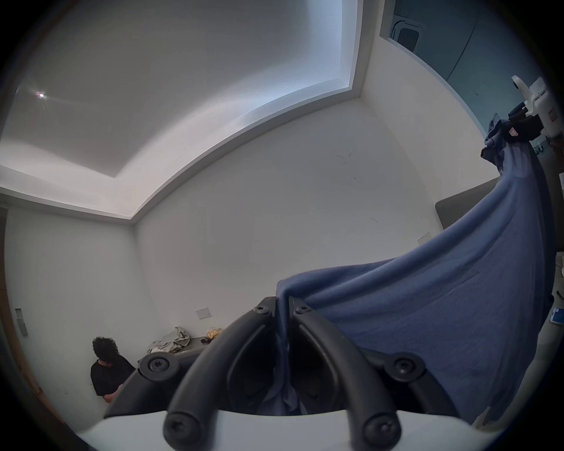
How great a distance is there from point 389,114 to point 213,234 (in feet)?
6.735

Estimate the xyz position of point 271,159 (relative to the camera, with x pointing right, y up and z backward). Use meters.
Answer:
(-0.100, 0.606, -1.438)

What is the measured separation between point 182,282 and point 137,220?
110.8 cm

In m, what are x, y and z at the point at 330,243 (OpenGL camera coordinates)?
(0.383, -0.137, -1.281)

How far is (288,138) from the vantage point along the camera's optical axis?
4.696 ft

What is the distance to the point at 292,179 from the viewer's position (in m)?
1.385

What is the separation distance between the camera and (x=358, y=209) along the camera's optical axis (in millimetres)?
1269

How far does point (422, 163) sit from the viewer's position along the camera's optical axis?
42.81 inches

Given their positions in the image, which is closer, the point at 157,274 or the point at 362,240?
the point at 362,240

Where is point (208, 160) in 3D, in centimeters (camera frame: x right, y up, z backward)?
(-73.6, 65.9, -147.7)

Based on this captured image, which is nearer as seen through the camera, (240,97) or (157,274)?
(240,97)

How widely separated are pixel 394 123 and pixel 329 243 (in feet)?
4.345

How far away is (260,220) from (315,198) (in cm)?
49.5

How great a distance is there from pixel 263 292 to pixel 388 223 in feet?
3.936

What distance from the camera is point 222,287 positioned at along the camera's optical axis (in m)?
1.395

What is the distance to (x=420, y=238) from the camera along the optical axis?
44.88 inches

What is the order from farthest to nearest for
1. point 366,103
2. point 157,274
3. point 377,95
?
point 157,274
point 366,103
point 377,95

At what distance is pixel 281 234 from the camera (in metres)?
1.354

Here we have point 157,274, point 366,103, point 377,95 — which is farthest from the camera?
point 157,274

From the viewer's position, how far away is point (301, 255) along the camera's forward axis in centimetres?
131.0

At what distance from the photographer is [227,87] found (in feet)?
3.699

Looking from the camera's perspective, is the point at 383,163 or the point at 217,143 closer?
the point at 383,163

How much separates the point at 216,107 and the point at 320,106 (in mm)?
1036
